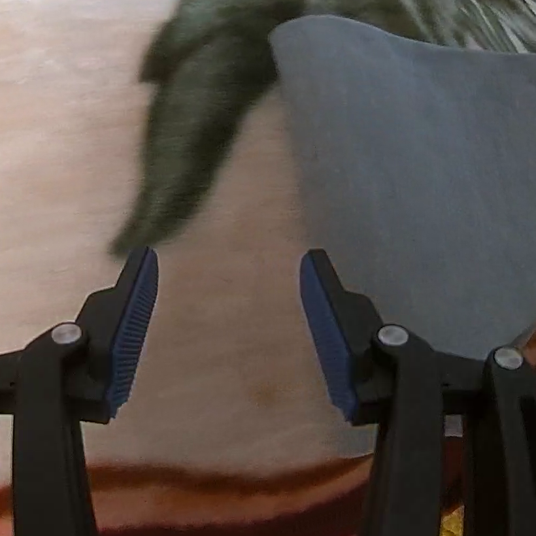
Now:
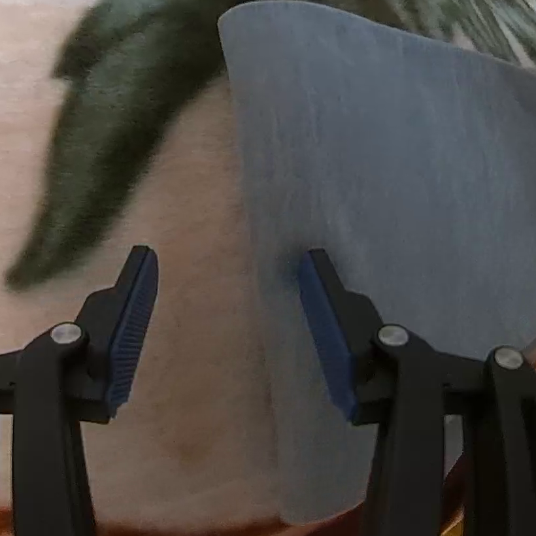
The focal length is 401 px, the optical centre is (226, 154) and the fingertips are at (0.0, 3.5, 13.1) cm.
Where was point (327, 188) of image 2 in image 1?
[360, 174]
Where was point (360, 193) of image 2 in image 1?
[388, 179]
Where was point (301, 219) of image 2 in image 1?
[341, 199]
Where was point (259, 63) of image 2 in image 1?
[301, 70]
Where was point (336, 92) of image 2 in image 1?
[365, 91]
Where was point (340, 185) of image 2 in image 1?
[371, 172]
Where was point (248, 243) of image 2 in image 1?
[307, 216]
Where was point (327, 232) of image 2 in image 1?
[361, 212]
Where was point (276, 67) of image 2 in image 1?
[315, 72]
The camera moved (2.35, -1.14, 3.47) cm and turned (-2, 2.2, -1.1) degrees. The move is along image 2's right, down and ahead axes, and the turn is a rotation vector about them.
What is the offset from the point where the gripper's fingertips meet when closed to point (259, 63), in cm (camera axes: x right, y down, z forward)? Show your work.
Same point in image 1: (301, 70)
Lens distortion: too large to triangulate
Estimated depth ≈ 16.2 cm
Right of the camera = (x − centre x) × depth / focal length = (259 − 226) × 16.2 / 401 = 1.3 cm
Down from the camera = (y − centre y) × depth / focal length = (63 − 154) × 16.2 / 401 = -3.7 cm
From the fingertips = (right, down, depth) − fingertips = (1.3, -3.7, 16.2) − (0.0, 3.5, 13.1) = (1.3, -7.2, 3.1) cm
Between the fingers? no
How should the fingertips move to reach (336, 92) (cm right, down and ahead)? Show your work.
Same point in image 1: (365, 91)
Lens distortion: too large to triangulate
Estimated depth ≈ 16.3 cm
Right of the camera ≈ 4.7 cm
Down from the camera ≈ -2.6 cm
From the fingertips = (right, down, depth) − fingertips = (4.7, -2.6, 16.3) − (0.0, 3.5, 13.1) = (4.7, -6.1, 3.2) cm
Between the fingers? no
